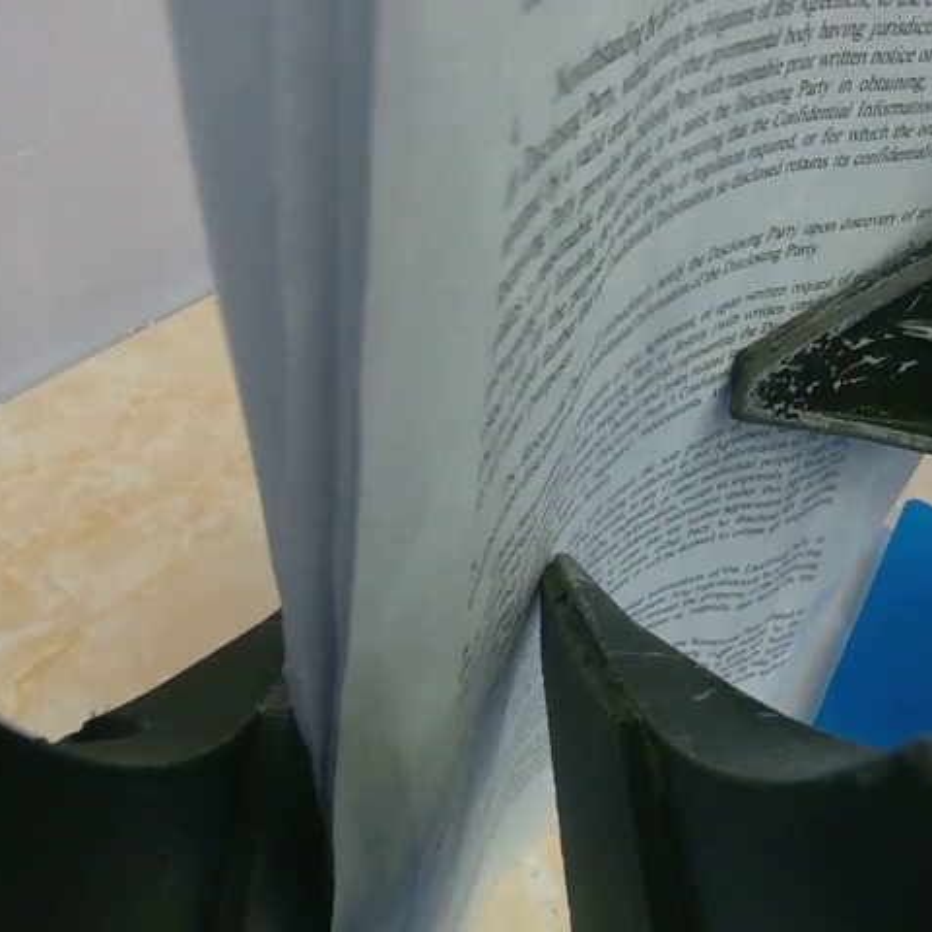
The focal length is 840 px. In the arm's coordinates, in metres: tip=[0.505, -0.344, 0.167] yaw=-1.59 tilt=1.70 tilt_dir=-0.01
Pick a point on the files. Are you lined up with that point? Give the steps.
Files: at (449, 389)
Where the gripper would land if lowered straight down: (412, 888)
Offset right in the picture ≈ -0.005 m (measured parallel to the ground, though from here the point appears right of the landing spot)
Offset up in the picture ≈ -0.028 m (measured parallel to the ground, though from here the point appears above the landing spot)
Picture right, in the arm's axes = (cos(yaw), sin(yaw)) = (cos(-1.59), sin(-1.59)) = (-0.019, -1.000)
Picture up, in the arm's axes = (-sin(yaw), cos(yaw)) = (1.000, -0.019)
Move = offset right × picture right + offset up × picture up = -0.005 × (-0.019, -1.000) + (-0.028) × (1.000, -0.019) = (-0.028, 0.006) m
Goal = tip + move = (0.505, -0.344) + (-0.028, 0.006) = (0.477, -0.338) m
Length of the move = √((-0.028)² + 0.006²) = 0.029 m
Lined up (within 0.02 m)? 0.029 ≥ 0.02, so no
